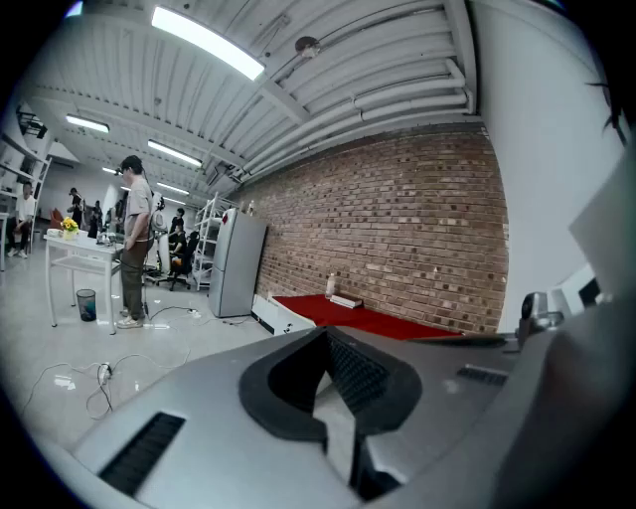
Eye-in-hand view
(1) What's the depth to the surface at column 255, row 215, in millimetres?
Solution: 2623 mm
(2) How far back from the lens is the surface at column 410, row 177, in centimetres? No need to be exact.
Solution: 110 cm
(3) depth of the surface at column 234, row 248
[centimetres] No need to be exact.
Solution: 185 cm
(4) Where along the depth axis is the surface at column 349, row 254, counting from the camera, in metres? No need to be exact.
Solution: 1.36 m
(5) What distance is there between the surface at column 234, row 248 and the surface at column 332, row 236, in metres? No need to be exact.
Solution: 1.32 m
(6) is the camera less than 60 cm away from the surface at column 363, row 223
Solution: no
